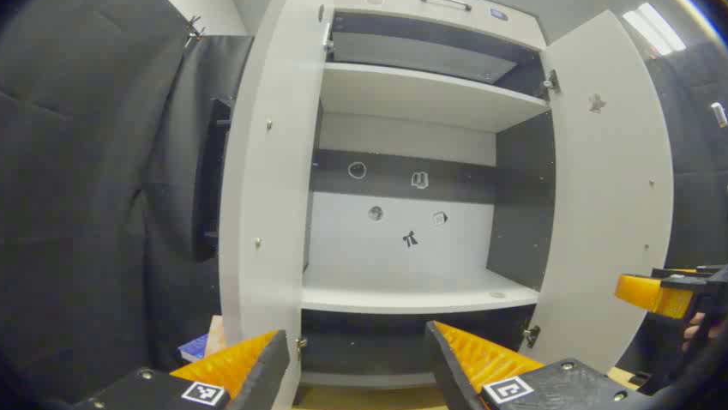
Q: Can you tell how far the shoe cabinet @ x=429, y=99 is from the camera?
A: 23.2 inches
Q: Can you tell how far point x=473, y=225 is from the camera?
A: 29.3 inches
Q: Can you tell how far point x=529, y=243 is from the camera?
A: 22.3 inches
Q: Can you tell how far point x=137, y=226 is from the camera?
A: 26.1 inches
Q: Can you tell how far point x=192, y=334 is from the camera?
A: 27.8 inches
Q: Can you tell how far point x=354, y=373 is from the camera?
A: 18.3 inches
